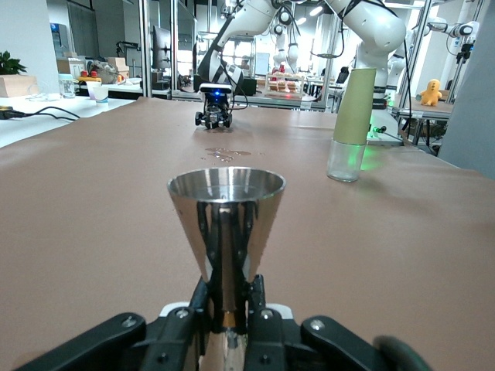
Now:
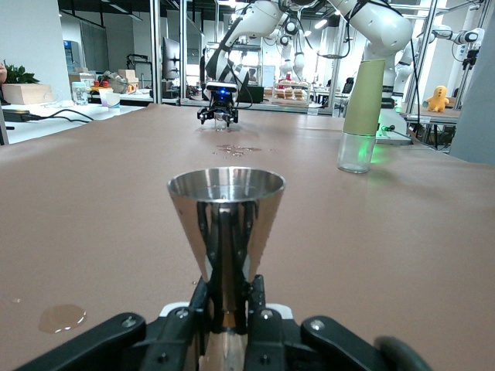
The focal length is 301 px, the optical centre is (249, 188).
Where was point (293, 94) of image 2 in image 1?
[286, 87]
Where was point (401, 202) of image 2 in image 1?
[388, 217]
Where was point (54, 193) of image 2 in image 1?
[36, 209]
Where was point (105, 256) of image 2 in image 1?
[86, 288]
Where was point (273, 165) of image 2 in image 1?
hidden
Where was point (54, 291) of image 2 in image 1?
[30, 332]
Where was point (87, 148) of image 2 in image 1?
[72, 153]
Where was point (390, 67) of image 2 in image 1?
[383, 67]
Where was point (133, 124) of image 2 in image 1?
[121, 122]
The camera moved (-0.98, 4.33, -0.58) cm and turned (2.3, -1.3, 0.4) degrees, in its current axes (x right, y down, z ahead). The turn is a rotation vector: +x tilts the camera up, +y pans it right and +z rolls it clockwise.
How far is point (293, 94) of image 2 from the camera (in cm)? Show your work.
Match in image 1: (286, 87)
Lens distortion: small
Without the rotation = (286, 87) rotated by (-2.3, 1.3, -0.4) degrees = (292, 100)
Disparity in y = 100 - 94 = 6 px, too small to triangulate
Depth ≈ 253.5 cm
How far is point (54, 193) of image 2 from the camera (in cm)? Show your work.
Match in image 1: (36, 209)
Lens distortion: small
Without the rotation = (36, 209) rotated by (-2.3, 1.3, -0.4) degrees = (46, 222)
Disparity in y = 222 - 193 = 29 px
Pixels from centre = 222 - 188 = 34 px
Depth = (focal length × move down - pixels from centre × move ahead) / disparity = (301 × 4.33 - 34 × (-0.58)) / 29 = (1303.33 - (-19.72)) / 29 = 1323.05 / 29 = 45.6 cm
